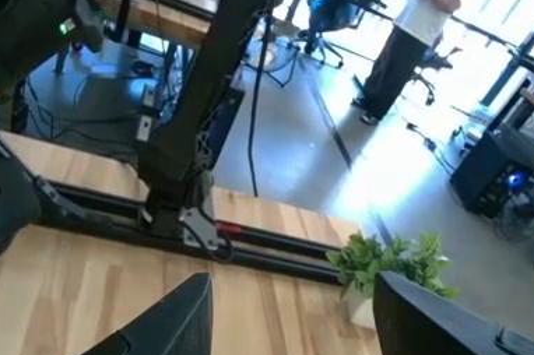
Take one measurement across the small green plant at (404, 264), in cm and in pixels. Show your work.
Physical span ≈ 15.3 cm
Endpoints: (334, 264), (446, 264)
Span in pixels = 446 - 334 = 112 px
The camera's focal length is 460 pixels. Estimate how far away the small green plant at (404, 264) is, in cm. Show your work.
Depth = focal length · physical span / span in pixels = 460 · 15.3 / 112 = 62.8 cm
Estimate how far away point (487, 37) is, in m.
4.475
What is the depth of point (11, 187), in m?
0.261
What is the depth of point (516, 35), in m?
4.480
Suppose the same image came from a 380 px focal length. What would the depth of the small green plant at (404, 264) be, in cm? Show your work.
Depth = focal length · physical span / span in pixels = 380 · 15.3 / 112 = 51.9 cm
